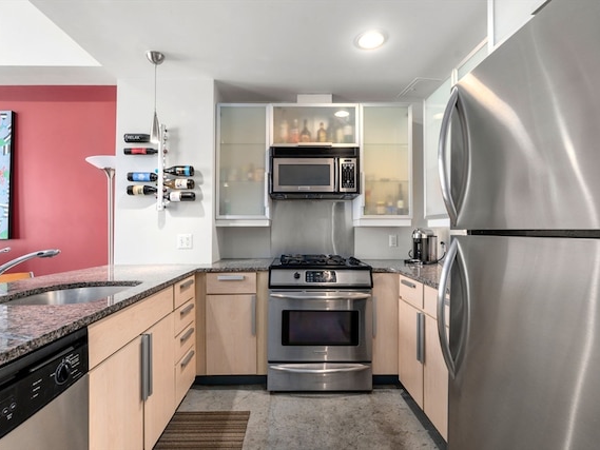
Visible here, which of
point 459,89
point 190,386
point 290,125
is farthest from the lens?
point 290,125

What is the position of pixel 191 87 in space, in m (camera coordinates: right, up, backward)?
(-0.87, 1.10, -2.46)

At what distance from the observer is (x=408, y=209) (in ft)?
8.65

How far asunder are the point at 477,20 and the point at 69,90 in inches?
124

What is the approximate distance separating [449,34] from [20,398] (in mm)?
2492

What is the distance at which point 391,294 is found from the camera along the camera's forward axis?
2.28 metres

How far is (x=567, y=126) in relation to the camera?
1.93 feet

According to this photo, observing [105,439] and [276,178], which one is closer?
[105,439]

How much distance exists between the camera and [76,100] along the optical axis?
105 inches

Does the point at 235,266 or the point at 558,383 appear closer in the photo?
the point at 558,383

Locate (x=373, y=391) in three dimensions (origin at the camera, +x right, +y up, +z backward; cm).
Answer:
(54, -122, -224)

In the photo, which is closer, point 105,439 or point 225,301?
point 105,439

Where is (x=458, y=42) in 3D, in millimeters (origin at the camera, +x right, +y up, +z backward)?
(1006, 1161, -1956)

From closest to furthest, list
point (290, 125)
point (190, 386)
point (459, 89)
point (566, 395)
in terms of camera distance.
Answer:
point (566, 395) < point (459, 89) < point (190, 386) < point (290, 125)

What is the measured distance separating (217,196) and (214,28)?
121cm

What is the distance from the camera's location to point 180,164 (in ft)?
8.06

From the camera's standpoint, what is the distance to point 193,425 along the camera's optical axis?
184 cm

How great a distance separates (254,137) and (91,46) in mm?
1235

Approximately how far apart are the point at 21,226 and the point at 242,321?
214 centimetres

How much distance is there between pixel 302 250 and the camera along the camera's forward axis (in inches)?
114

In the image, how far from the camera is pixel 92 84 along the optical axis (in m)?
2.64

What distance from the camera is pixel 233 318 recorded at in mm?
2271

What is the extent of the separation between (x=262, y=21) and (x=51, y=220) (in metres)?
2.43
